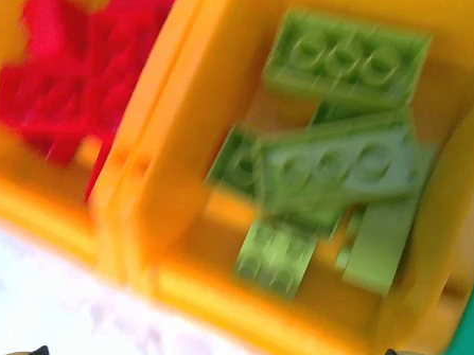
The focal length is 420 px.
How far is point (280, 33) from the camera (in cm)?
18.8
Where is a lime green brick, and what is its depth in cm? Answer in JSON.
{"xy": [371, 263], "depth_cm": 17.2}
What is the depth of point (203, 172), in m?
0.20
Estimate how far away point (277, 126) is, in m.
0.22
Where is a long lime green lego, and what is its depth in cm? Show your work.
Location: (345, 61)
Endpoints: (274, 46), (419, 76)
Apparent size = sqrt((419 - 274)^2 + (76 - 46)^2) = 148 px
Real size ≈ 6.3 cm
Distance = focal length * real size / apparent size = 420 * 6.3 / 148 = 17.9 cm
